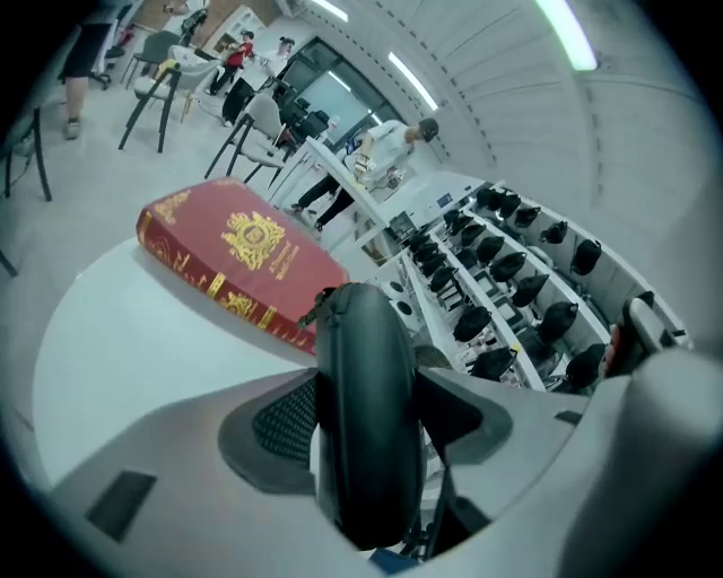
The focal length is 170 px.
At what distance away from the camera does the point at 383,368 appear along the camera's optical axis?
8.8 cm

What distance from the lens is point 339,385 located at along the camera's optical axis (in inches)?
3.45

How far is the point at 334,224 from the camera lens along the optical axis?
267.9cm

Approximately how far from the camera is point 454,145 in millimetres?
2881

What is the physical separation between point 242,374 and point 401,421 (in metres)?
0.147

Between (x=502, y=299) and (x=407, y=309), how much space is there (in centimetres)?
84.2

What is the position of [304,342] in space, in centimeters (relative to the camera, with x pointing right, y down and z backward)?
(-7.2, 6.6, -19.1)

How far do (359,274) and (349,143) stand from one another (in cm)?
153.1

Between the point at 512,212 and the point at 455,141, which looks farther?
the point at 455,141

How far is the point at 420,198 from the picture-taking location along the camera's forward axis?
4.238 meters

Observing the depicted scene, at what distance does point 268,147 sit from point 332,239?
1348 mm

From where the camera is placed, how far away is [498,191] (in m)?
1.299

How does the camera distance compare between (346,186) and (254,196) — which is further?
(346,186)

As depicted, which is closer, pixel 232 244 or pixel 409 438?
pixel 409 438

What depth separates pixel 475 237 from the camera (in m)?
1.221

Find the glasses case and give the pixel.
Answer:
(364,417)

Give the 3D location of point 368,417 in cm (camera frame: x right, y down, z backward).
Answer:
(0.2, 6.9, -7.8)

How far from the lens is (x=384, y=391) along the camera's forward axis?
84 millimetres
